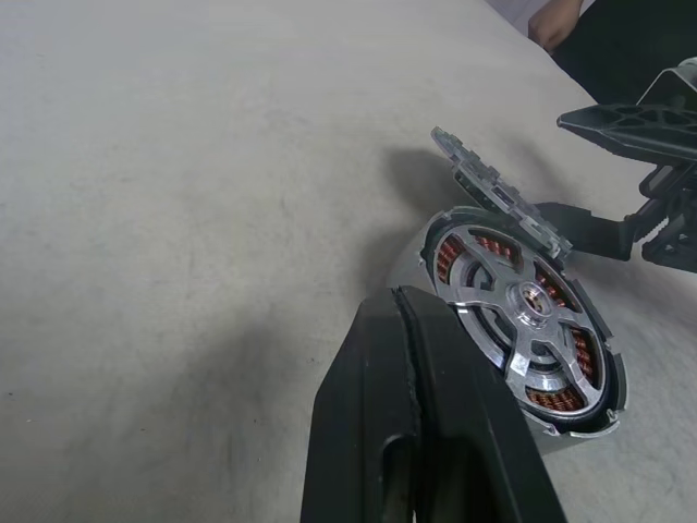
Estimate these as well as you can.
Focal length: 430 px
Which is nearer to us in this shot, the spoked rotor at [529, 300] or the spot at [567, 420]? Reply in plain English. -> Looks like the spot at [567, 420].
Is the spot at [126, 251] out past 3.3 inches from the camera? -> Yes
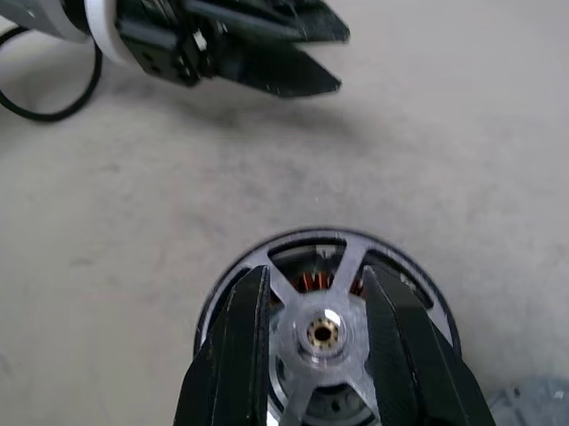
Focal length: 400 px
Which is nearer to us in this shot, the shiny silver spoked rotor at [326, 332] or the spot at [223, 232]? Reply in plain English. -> Looks like the shiny silver spoked rotor at [326, 332].
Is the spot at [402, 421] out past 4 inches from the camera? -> No
